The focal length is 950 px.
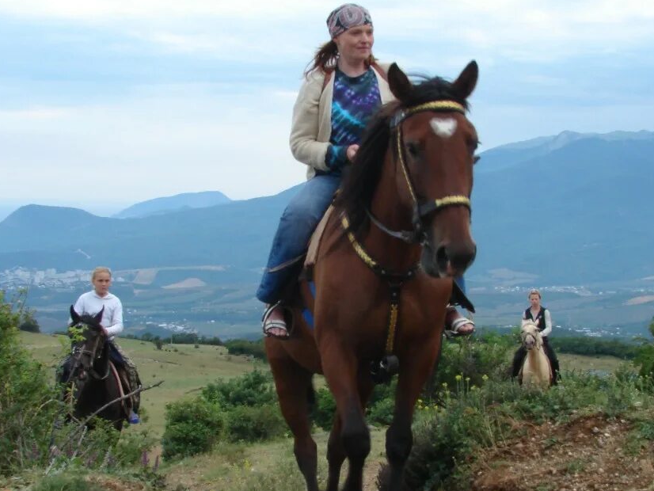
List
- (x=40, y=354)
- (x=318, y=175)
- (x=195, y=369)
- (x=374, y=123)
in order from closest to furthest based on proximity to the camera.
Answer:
1. (x=374, y=123)
2. (x=318, y=175)
3. (x=40, y=354)
4. (x=195, y=369)

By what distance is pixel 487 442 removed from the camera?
740 centimetres

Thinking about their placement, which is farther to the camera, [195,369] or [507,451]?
[195,369]

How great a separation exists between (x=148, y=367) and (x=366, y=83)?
31909mm

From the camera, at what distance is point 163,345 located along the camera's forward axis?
47.5 m

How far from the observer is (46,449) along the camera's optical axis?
8579 mm

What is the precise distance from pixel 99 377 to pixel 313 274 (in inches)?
242

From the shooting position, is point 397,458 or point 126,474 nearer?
point 397,458

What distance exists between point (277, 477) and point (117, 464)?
158cm

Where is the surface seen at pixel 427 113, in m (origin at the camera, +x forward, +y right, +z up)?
(5.75, 0.61, 0.80)

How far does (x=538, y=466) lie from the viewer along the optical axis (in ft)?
22.5

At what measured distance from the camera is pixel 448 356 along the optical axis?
17.7 m

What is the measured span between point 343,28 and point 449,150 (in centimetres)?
187

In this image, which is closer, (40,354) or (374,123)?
(374,123)

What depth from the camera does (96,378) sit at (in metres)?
12.2

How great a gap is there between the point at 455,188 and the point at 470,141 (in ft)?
1.52

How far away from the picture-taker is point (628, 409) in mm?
7255

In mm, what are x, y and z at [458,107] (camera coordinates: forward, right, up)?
(5791, 801, 844)

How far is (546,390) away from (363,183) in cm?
298

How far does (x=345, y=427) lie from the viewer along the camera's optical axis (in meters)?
6.35

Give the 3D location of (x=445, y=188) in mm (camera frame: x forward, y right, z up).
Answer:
(5417, 678, 324)

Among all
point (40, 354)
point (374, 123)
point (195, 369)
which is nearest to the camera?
point (374, 123)

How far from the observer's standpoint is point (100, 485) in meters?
7.21
